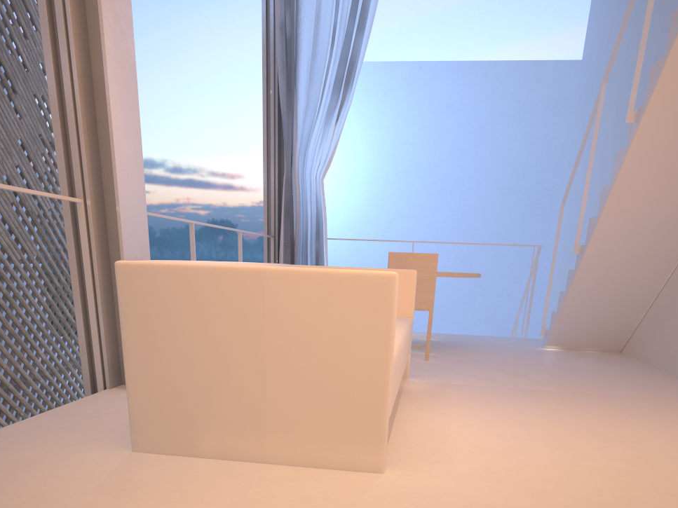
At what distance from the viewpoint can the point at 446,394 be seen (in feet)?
5.67

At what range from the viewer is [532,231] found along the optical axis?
30.4 feet

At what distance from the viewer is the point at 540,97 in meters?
9.33

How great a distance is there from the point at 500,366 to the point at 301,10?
6.94 ft

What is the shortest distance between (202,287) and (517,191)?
8797 millimetres

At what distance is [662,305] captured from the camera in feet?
8.14

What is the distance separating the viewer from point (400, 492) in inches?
35.4

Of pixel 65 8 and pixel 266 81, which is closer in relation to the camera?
pixel 65 8

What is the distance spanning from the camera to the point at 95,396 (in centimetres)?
152

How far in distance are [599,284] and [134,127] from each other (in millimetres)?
1869

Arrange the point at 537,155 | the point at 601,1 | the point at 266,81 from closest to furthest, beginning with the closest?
1. the point at 266,81
2. the point at 601,1
3. the point at 537,155

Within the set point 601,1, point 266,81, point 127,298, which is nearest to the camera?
point 127,298

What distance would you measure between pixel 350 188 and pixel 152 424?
8.75 metres

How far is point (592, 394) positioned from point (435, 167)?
7.90 metres

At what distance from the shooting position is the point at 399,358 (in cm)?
121

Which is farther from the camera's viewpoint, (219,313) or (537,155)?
(537,155)

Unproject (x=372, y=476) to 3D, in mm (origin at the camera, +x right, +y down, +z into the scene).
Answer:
(61, 377, 973)

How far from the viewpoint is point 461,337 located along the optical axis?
3.29 meters

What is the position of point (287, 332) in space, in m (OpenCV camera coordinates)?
(-0.09, 0.13, 1.02)

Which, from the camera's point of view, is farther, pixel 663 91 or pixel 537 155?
pixel 537 155

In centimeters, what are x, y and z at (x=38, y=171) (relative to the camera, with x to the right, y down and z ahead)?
(-199, -50, 432)

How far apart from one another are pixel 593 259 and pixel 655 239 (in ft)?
0.73

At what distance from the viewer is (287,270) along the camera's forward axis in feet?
3.36
